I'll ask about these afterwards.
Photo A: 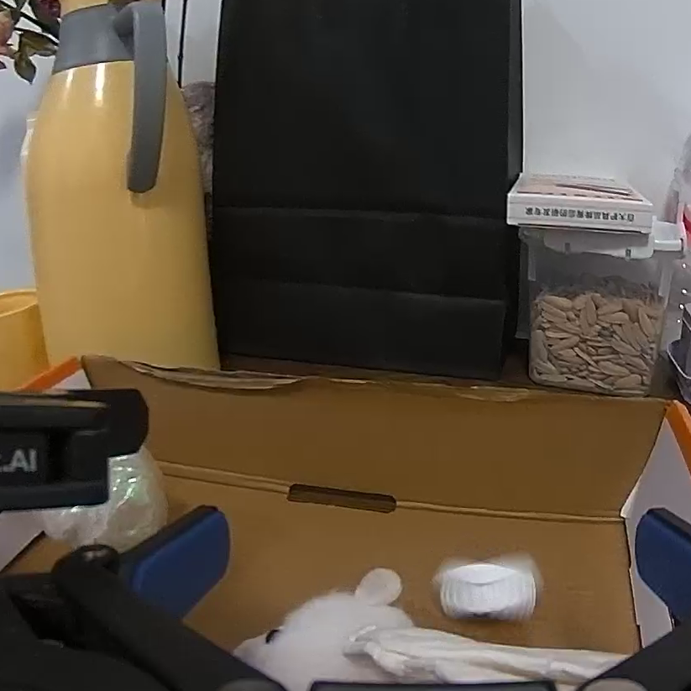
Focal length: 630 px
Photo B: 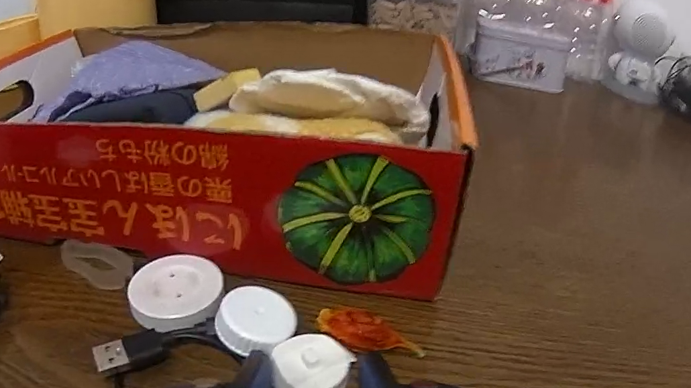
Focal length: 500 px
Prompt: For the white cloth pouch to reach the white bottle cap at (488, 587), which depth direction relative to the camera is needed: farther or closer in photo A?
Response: farther

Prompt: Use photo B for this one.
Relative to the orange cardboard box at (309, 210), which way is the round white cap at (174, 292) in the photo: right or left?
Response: left

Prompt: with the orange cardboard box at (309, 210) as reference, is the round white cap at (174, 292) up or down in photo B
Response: down

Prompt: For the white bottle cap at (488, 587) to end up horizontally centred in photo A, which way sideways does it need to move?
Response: left

